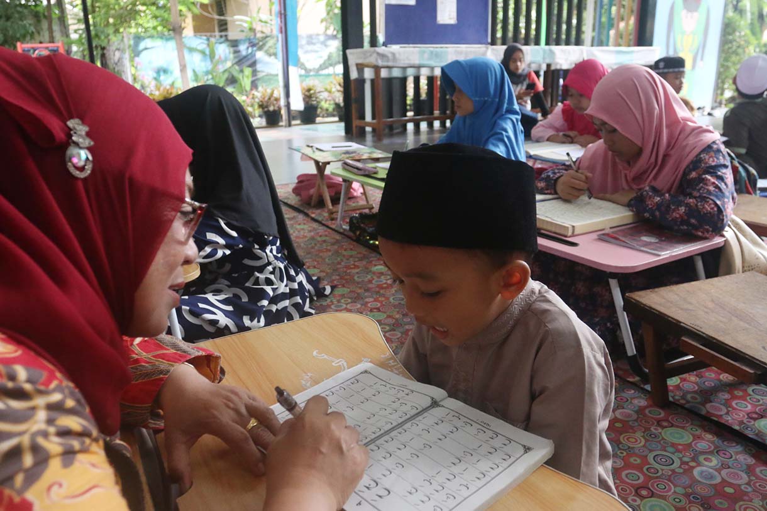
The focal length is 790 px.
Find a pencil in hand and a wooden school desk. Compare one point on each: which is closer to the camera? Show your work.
Pencil in hand: at (579, 173), depth ≈ 188.8 cm
Wooden school desk: at (312, 366), depth ≈ 103.0 cm
Depths: 103.0 < 188.8
Closer: wooden school desk
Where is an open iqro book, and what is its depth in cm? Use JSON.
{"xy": [581, 215], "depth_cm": 174.2}
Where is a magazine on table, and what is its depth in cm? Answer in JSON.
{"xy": [649, 239], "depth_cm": 165.8}
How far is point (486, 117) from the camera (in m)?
2.578
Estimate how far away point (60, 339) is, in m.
0.712
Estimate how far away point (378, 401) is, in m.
0.928
